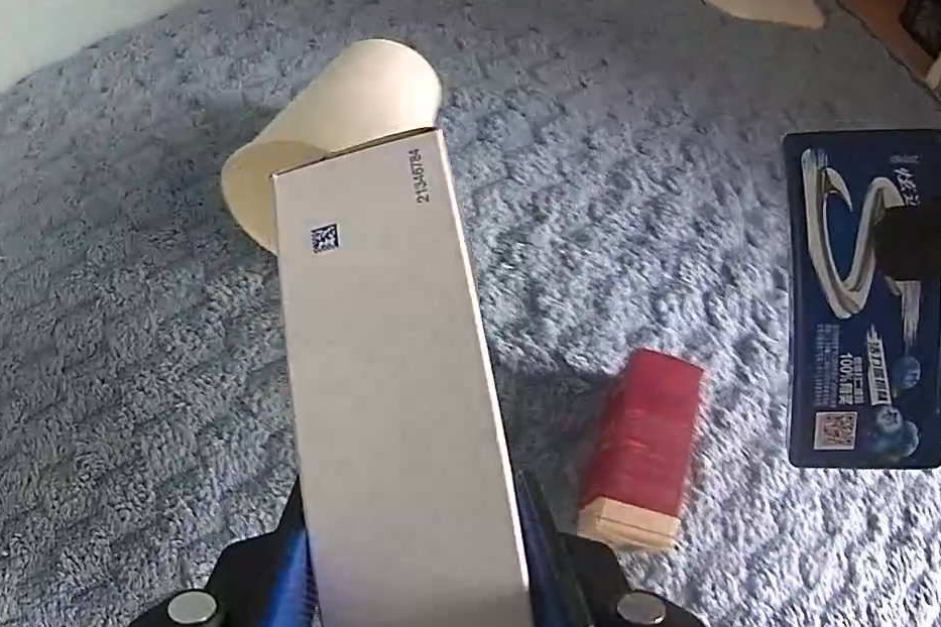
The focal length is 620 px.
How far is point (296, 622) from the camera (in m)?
0.088
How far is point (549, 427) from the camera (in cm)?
24.2
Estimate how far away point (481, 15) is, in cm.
35.0
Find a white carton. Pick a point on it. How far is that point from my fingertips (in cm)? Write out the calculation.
Where the fingertips would meet: pixel (417, 510), depth ≈ 13.1 cm
White carton: pixel (401, 439), depth ≈ 9.9 cm
Forward = object depth - fingertip depth = 9.9 - 13.1 = -3.2 cm
Right of the fingertips ≈ -0.2 cm
Down from the fingertips ≈ -2.0 cm
Total distance = sqrt(forward^2 + right^2 + down^2) = sqrt((-3.2)^2 + (-0.2)^2 + (-2.0)^2) = 3.8 cm
